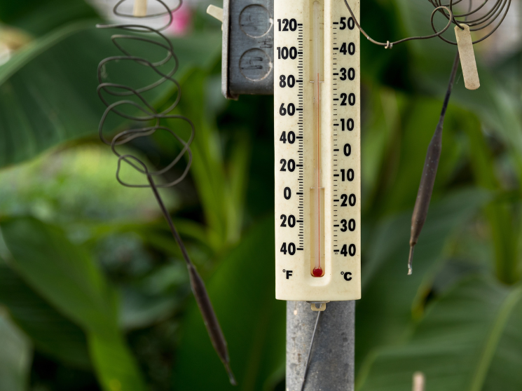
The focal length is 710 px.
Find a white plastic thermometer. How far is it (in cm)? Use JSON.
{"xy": [317, 135], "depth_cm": 46.1}
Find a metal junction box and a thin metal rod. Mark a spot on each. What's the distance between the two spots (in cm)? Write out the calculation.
Metal junction box: at (249, 21), depth ≈ 47.6 cm
Thin metal rod: at (429, 171), depth ≈ 46.9 cm
Gap in the image plane ≈ 15.7 cm
Depth gap = 47.6 - 46.9 = 0.7 cm
Distance = √(gap in the image plane² + depth gap²) = √(15.7² + 0.7²) = 15.7 cm
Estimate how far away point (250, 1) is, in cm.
47.4
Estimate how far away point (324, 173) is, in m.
0.461
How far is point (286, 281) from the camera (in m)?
0.457
